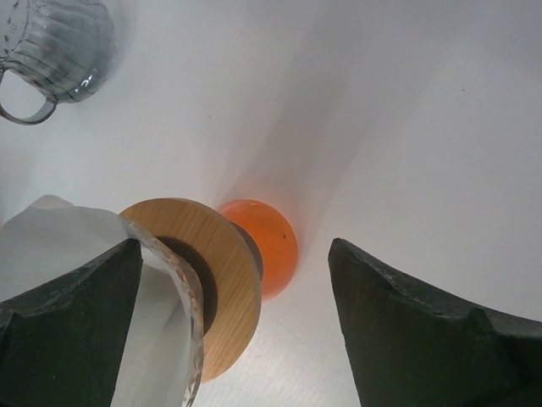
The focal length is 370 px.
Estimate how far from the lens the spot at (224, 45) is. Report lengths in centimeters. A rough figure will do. 32
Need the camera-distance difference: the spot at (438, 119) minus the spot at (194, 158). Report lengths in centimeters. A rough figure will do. -5
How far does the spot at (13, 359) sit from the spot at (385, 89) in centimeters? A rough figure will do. 29
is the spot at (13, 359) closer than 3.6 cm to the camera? Nope
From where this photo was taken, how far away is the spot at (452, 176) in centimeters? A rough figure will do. 28
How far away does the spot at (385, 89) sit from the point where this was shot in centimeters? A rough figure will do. 29
